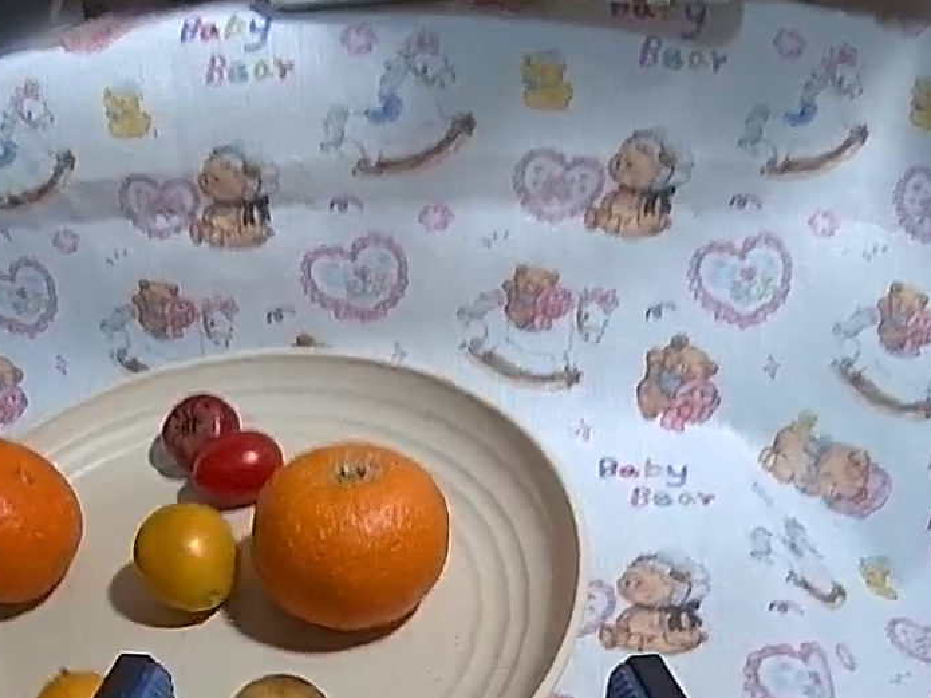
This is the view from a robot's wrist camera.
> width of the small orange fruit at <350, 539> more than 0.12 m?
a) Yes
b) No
b
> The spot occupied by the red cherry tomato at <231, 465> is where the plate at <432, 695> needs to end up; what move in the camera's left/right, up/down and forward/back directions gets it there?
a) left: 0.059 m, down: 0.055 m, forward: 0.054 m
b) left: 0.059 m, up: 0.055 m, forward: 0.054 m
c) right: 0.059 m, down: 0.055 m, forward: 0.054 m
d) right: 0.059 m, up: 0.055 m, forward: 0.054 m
b
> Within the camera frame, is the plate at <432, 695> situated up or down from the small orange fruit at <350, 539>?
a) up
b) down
b
